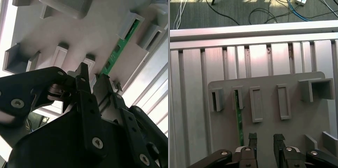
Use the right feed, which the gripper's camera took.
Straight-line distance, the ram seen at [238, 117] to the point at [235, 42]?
about 13.1 cm
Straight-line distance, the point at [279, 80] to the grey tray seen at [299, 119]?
about 7.7 cm
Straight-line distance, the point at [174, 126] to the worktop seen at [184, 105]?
about 4.1 cm
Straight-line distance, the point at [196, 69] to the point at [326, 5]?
about 125.6 cm
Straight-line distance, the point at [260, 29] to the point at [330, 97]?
about 16.4 cm
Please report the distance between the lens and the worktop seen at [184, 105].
about 24.9 cm
